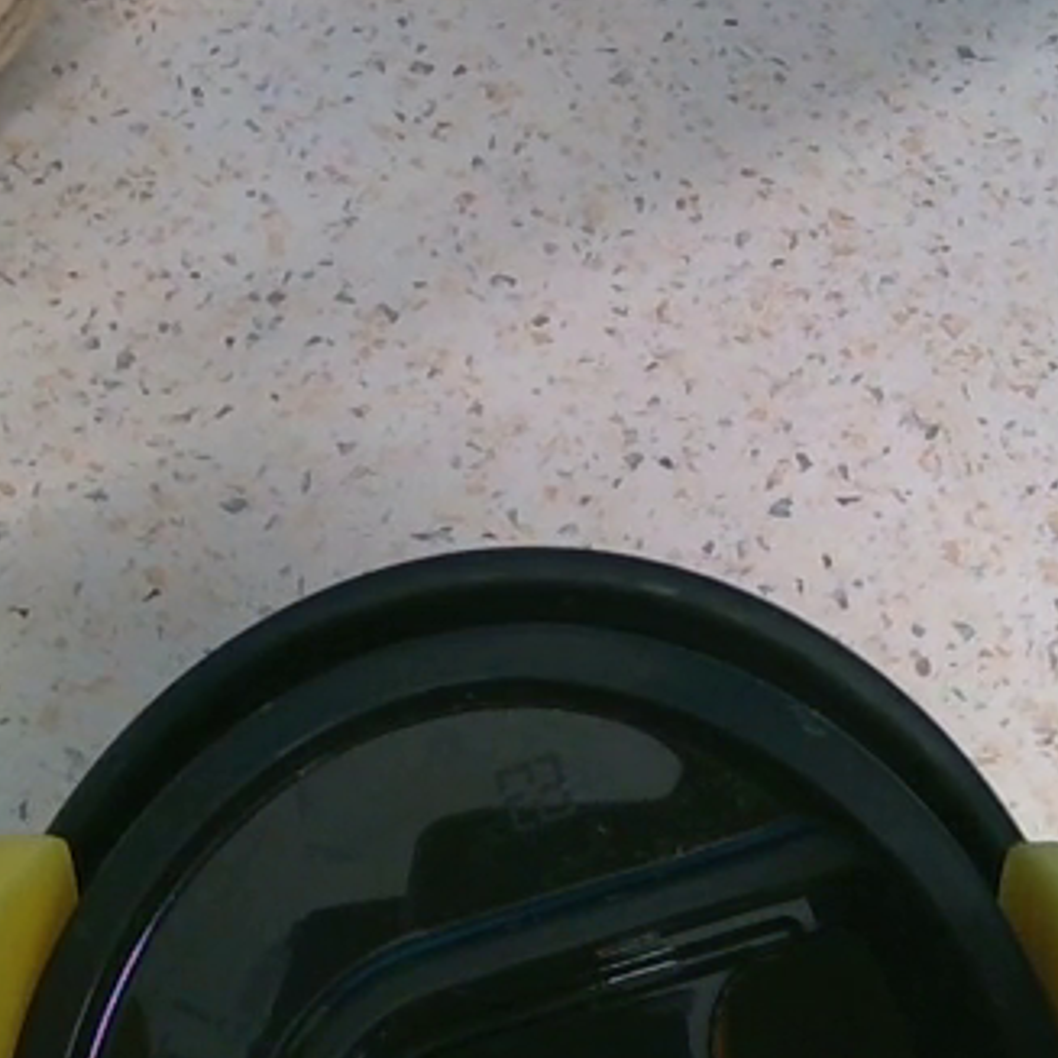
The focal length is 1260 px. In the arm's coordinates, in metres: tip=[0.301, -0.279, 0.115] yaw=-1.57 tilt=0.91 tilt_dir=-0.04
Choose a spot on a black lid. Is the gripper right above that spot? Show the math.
Black lid: at (519, 901)
Spot straight below the gripper: (534, 907)
Offset right in the image ≈ -0.002 m
Offset up in the image ≈ 0.000 m
Image right, in the arm's axes = (cos(yaw), sin(yaw)) = (cos(-1.57), sin(-1.57)) = (0.001, -1.000)
Image up, in the arm's axes = (-sin(yaw), cos(yaw)) = (1.000, 0.001)
Move = offset right × image right + offset up × image up = -0.002 × (0.001, -1.000) + 0.000 × (1.000, 0.001) = (0.000, 0.002) m
Target = tip + move = (0.301, -0.279) + (0.000, 0.002) = (0.301, -0.277) m
Distance to move = √(0.000² + 0.002²) = 0.002 m
Lined up (within 0.02 m)? 0.002 < 0.02, so yes
